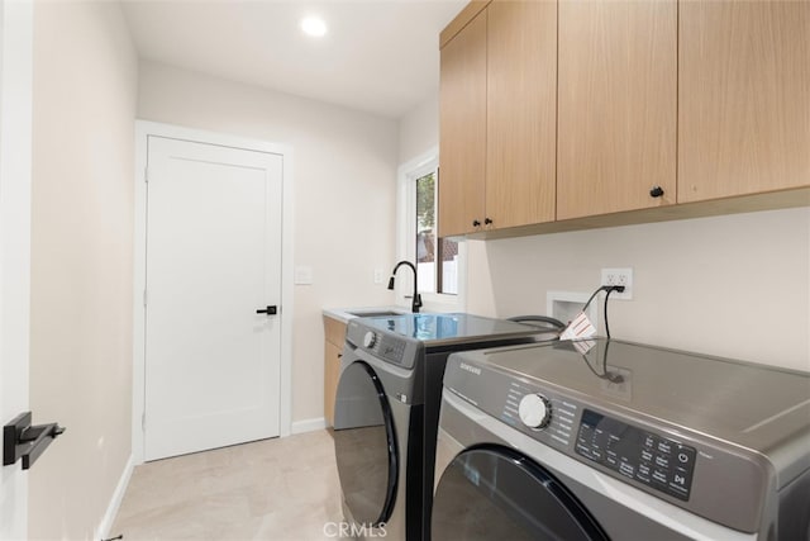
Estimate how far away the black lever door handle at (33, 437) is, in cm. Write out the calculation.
Edge pixels: (3, 429), (65, 429)
True size ≈ 11.5 cm
Size in pixels = 65 - 3 = 62 px
Focal length ≈ 370 px
Distance from the camera = focal length × true size / size in pixels = 370 × 11.5 / 62 = 68.6 cm
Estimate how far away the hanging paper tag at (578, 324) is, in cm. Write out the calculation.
Edge pixels: (560, 334), (596, 333)
True size ≈ 12.8 cm
Size in pixels = √((596 - 560)² + (334 - 333)²) = 36 px
Distance from the camera = focal length × true size / size in pixels = 370 × 12.8 / 36 = 131.6 cm
